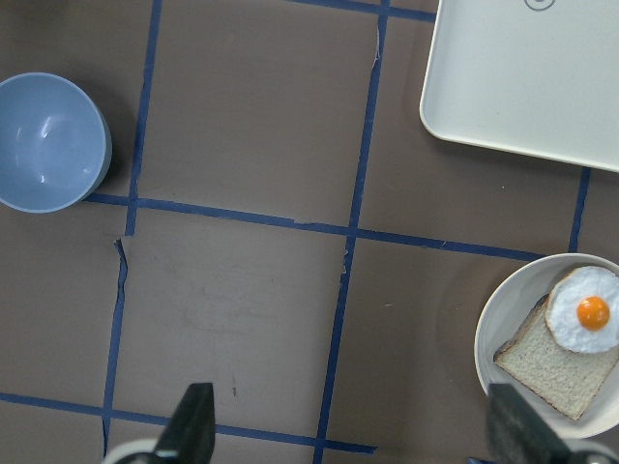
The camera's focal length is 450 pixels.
For the bread, what's the left/right correction for the gripper? No need to be exact. Write numbers in words.
twenty-five centimetres to the right
How far is the bread from where the picture was taken? No need to be exact. Write numbers in words.
forty-eight centimetres
so is the plate @ (516, 295) left of the tool tip or what
Answer yes or no.
no
